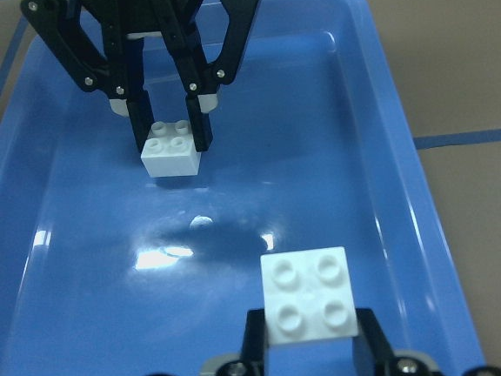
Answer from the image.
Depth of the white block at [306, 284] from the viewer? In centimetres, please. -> ~14 centimetres
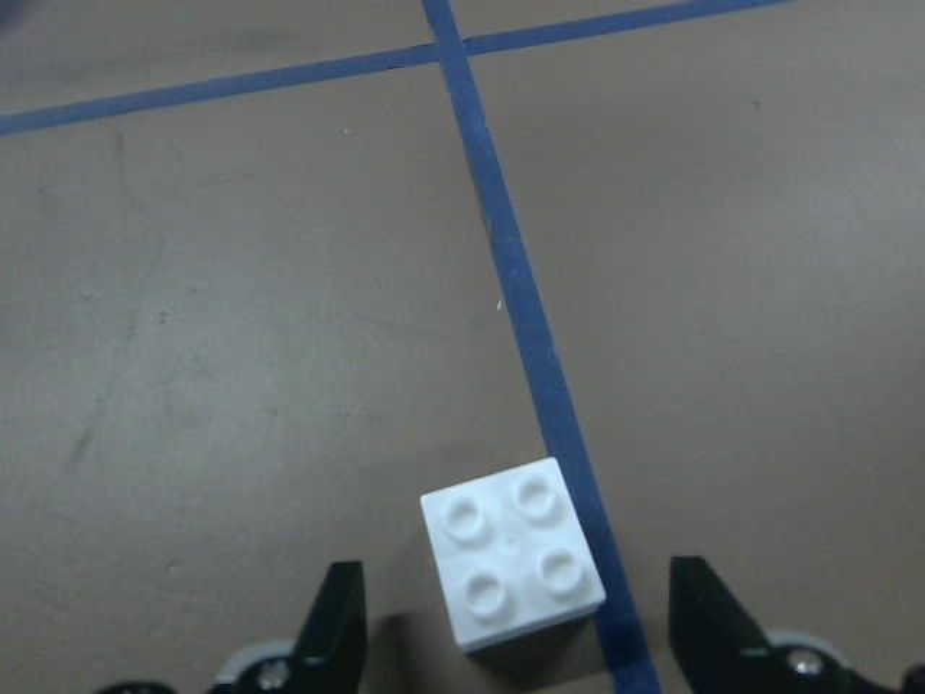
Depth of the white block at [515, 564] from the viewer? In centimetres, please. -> ~14 centimetres
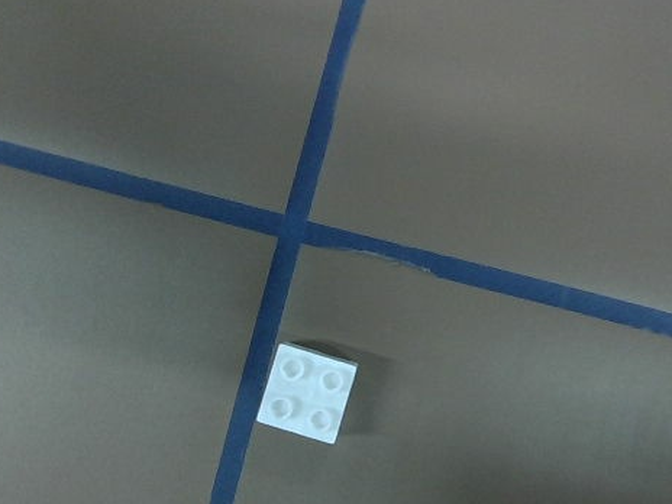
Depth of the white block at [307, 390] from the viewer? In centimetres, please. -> ~26 centimetres
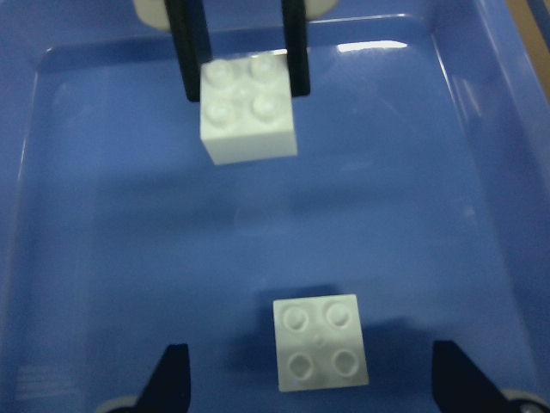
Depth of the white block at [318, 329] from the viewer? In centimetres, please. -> ~14 centimetres
